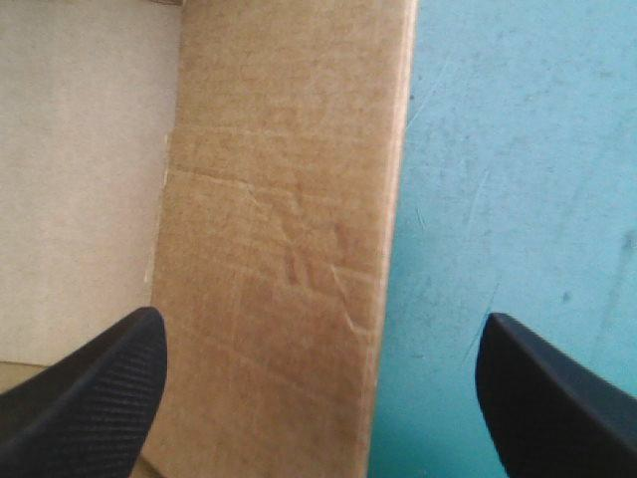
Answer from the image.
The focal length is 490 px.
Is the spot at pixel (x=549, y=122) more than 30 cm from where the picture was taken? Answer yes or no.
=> no
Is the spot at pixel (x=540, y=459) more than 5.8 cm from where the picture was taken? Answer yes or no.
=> yes
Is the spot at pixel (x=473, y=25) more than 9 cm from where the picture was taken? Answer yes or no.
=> yes
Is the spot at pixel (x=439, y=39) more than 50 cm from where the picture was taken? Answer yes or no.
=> no
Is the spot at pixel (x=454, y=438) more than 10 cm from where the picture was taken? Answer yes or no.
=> yes
